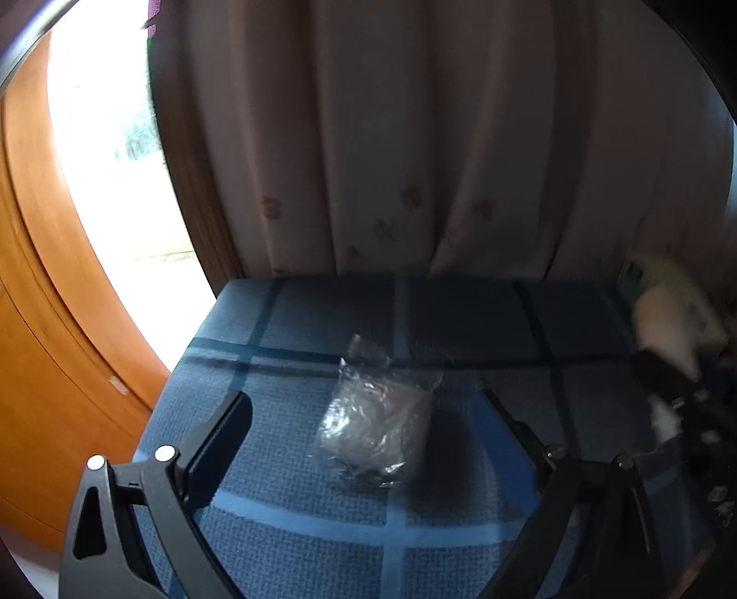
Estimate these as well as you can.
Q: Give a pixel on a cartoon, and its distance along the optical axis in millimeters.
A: not in view
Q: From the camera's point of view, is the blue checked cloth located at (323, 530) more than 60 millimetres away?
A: yes
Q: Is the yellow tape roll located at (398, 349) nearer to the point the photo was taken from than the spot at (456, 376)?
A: can't see any yellow tape roll
